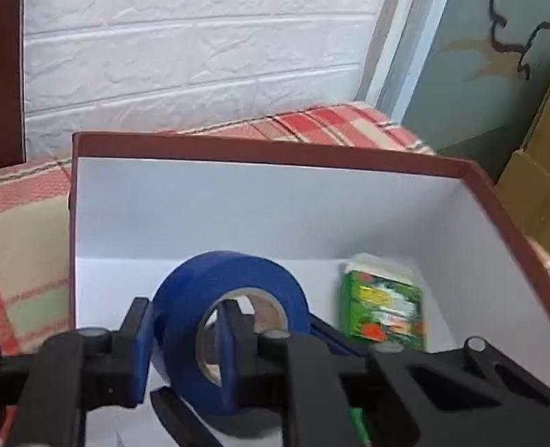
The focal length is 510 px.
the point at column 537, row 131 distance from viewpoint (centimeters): 113.0
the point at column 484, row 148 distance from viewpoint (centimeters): 117.6
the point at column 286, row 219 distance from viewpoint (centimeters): 33.8
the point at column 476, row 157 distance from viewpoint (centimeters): 116.4
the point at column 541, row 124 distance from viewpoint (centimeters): 111.6
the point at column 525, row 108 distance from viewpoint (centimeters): 124.3
